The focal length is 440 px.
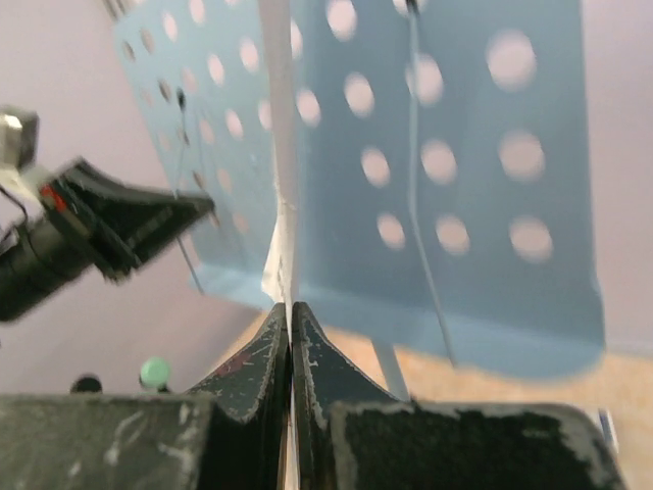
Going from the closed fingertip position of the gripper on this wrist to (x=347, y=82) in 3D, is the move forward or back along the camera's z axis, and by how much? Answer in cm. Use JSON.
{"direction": "forward", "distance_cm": 9.1}

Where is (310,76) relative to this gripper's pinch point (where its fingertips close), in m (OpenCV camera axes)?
(0.003, -0.119, 0.106)

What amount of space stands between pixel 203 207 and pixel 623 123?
556 millimetres

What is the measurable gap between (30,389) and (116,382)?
0.566 ft

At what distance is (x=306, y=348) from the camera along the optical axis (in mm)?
99

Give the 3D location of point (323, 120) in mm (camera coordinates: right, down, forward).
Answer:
(-2, -74, 264)

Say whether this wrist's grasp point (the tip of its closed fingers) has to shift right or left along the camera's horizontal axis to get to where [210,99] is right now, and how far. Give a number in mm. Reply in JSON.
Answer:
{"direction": "left", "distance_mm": 77}

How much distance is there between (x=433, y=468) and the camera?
0.031 metres

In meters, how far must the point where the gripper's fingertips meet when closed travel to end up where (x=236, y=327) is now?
1.089

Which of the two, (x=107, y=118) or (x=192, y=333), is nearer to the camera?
(x=107, y=118)

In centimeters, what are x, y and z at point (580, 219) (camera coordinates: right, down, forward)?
(11.2, -1.1, 20.1)

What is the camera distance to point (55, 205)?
1.069 ft

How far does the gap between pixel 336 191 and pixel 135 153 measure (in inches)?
31.06

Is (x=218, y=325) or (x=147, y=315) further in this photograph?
(x=218, y=325)

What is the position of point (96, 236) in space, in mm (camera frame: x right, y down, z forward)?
(-188, -7, 349)

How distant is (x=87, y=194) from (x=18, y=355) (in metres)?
0.597

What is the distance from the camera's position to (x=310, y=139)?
0.912 ft

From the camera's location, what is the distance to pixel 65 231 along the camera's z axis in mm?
335

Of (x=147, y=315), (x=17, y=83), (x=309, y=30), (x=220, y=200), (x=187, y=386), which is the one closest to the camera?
(x=309, y=30)

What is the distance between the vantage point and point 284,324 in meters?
0.117

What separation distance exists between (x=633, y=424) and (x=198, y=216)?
67.2 centimetres

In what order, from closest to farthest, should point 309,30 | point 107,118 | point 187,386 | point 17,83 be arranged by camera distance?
point 309,30, point 17,83, point 107,118, point 187,386

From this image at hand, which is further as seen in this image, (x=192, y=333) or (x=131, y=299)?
(x=192, y=333)

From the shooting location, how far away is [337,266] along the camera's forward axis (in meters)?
0.319

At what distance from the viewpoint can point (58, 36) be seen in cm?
79.6

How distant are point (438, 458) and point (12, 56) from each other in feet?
3.151

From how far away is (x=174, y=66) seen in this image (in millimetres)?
348
